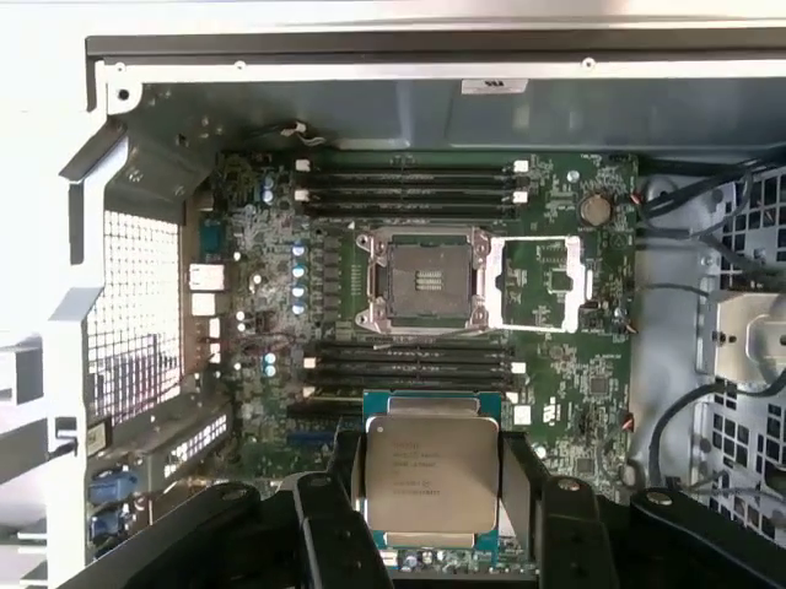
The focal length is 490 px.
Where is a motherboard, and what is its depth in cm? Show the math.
Pixel: (408, 270)
Edges: (226, 318), (631, 325)
Size in the image = √((631 − 226)² + (325 − 318)²) = 405 px
Actual size ≈ 28.8 cm
Distance = focal length × actual size ÷ size in the image = 490 × 28.8 ÷ 405 = 34.8 cm
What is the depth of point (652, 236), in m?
0.354
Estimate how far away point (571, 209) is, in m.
0.340
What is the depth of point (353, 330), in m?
0.351
